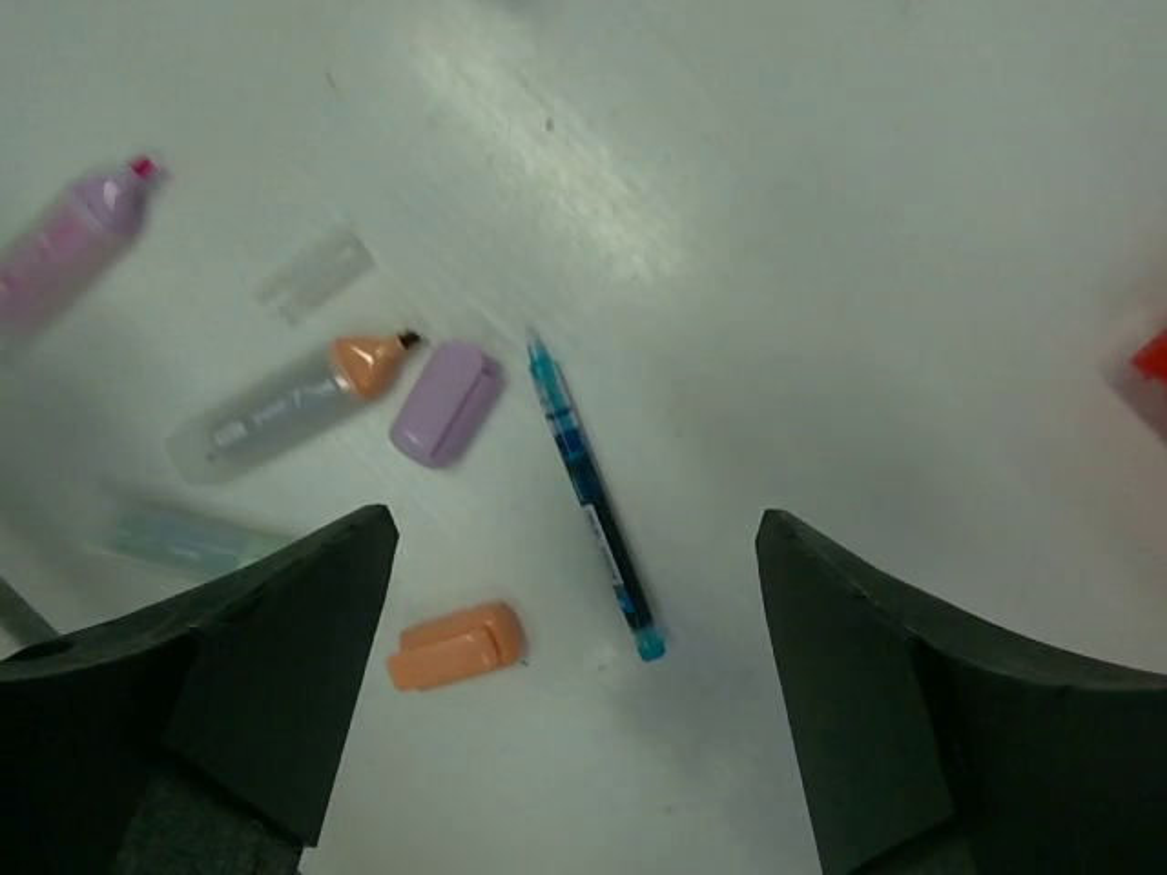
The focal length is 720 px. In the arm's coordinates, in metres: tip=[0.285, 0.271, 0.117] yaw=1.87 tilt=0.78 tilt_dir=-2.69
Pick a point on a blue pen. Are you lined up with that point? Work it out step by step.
Blue pen: at (593, 498)
Where the gripper would land if lowered vertically: (625, 459)
Error right in the picture ≈ -0.010 m
Error up in the picture ≈ -0.014 m
Picture right, in the arm's axes = (cos(yaw), sin(yaw)) = (cos(1.87), sin(1.87)) = (-0.295, 0.956)
Picture up, in the arm's axes = (-sin(yaw), cos(yaw)) = (-0.956, -0.295)
Move = error right × picture right + error up × picture up = -0.010 × (-0.295, 0.956) + (-0.014) × (-0.956, -0.295) = (0.016, -0.005) m
Target = tip + move = (0.285, 0.271) + (0.016, -0.005) = (0.301, 0.266) m
Length of the move = √(0.016² + (-0.005)²) = 0.017 m
Lined up (within 0.02 m)? 0.017 < 0.02, so yes
